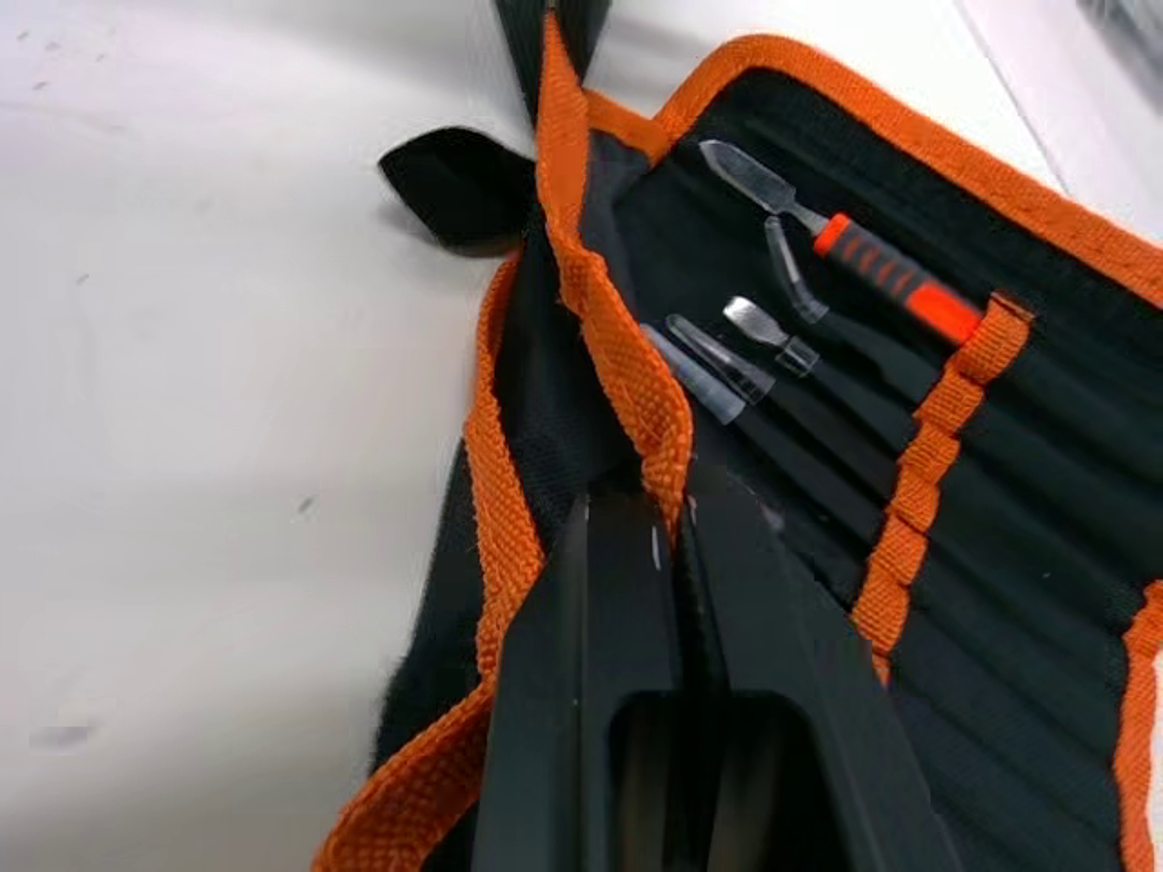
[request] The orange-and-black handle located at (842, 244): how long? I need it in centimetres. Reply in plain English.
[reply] The length of the orange-and-black handle located at (842, 244) is about 3.9 cm.
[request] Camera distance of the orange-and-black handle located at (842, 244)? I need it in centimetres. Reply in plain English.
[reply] The z-distance from the camera to the orange-and-black handle located at (842, 244) is 15.9 cm.
